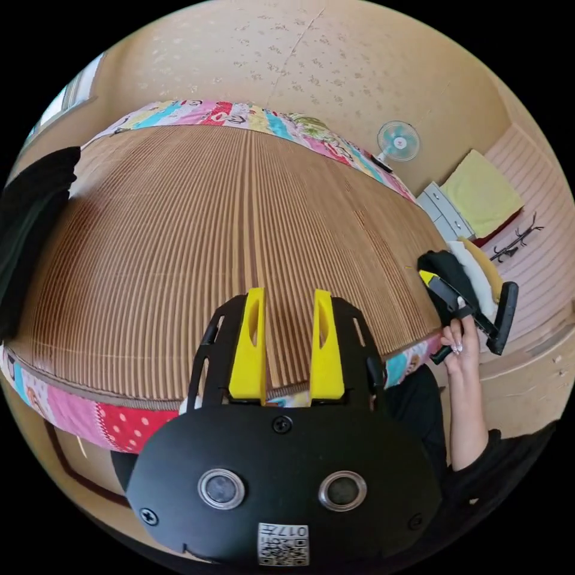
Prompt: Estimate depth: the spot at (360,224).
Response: The spot at (360,224) sits about 378 mm away.

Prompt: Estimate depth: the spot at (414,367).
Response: The spot at (414,367) sits about 270 mm away.

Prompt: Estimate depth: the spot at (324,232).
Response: The spot at (324,232) sits about 303 mm away.

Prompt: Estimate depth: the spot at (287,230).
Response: The spot at (287,230) sits about 270 mm away.

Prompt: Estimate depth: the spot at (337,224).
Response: The spot at (337,224) sits about 338 mm away.

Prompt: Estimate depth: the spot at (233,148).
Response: The spot at (233,148) sits about 335 mm away.

